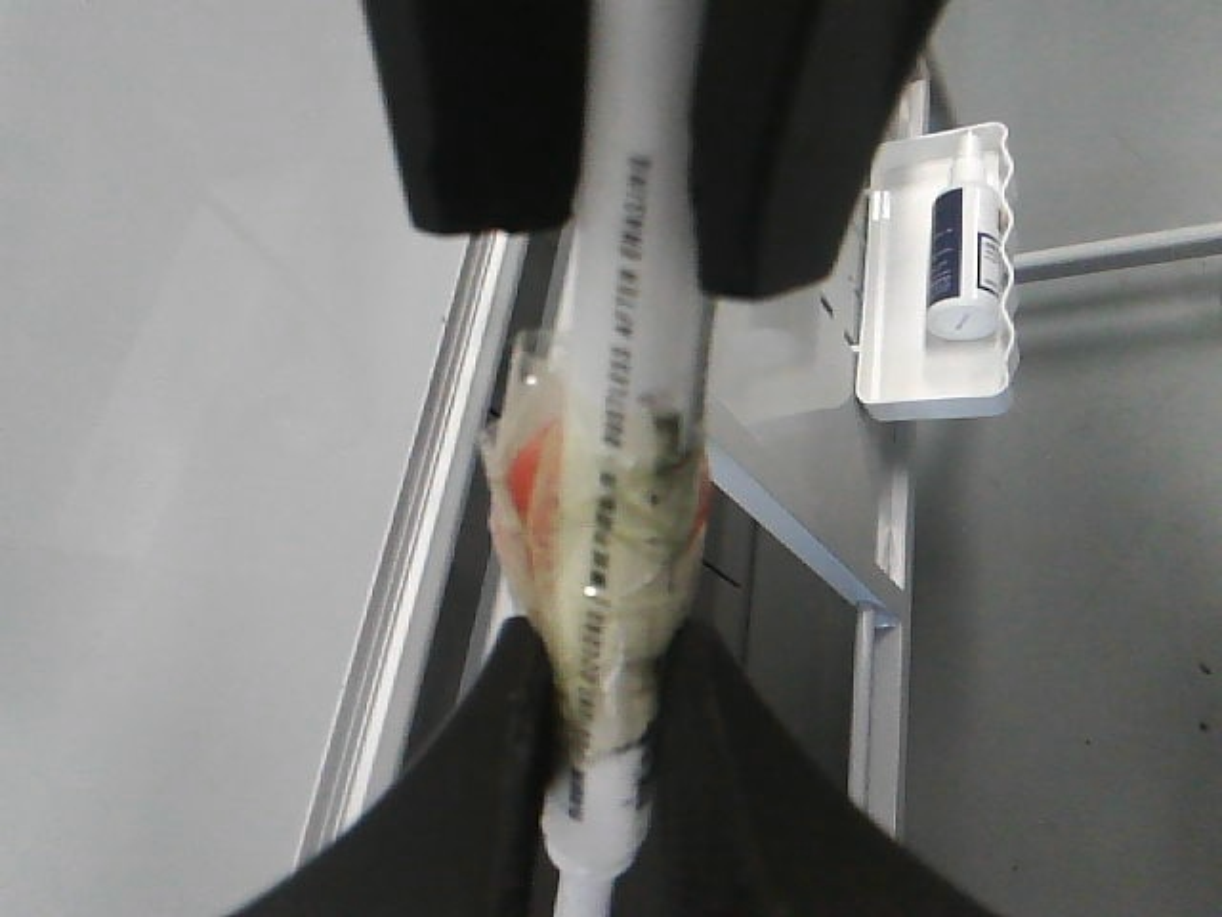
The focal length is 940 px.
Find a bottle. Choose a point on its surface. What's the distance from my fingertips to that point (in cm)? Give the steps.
Where the fingertips would meet: at (609, 688), depth: about 11.6 cm
Bottle: at (965, 251), depth: about 55.1 cm
Ahead = object depth - fingertip depth = 55.1 - 11.6 = 43.5 cm
Right of the fingertips: about 20.6 cm
Down from the fingertips: about -13.2 cm
Distance = sqrt(ahead^2 + right^2 + down^2) = sqrt(43.5^2 + 20.6^2 + (-13.2)^2) = 49.9 cm
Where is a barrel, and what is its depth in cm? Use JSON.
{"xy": [621, 383], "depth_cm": 8.7}
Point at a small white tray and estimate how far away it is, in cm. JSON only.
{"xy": [936, 365], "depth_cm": 55.3}
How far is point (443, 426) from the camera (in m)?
0.230
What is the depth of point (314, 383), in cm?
19.8
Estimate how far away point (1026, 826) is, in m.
0.851
